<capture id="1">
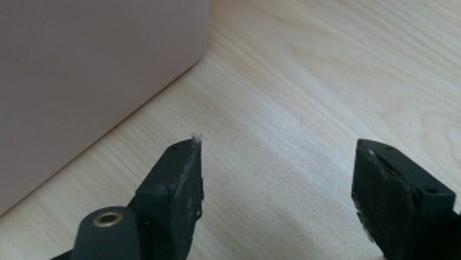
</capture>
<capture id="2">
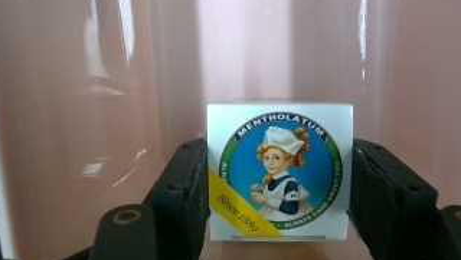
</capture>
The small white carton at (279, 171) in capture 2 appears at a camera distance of 3.7 in.
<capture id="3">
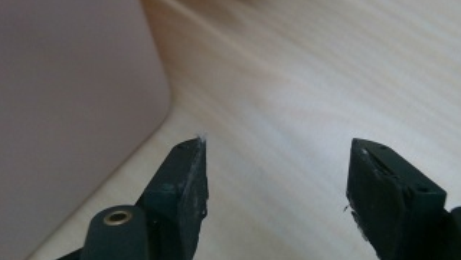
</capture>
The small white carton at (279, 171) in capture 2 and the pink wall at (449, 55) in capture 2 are 6.6 in apart.
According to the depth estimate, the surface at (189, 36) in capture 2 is 7.6 in from the camera.
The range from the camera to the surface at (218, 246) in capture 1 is 4.9 in.
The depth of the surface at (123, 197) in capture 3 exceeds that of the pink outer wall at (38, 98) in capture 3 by 2.4 in.
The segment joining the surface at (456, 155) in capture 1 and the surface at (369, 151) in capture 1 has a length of 3.5 in.
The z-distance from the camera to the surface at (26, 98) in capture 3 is 4.0 in.
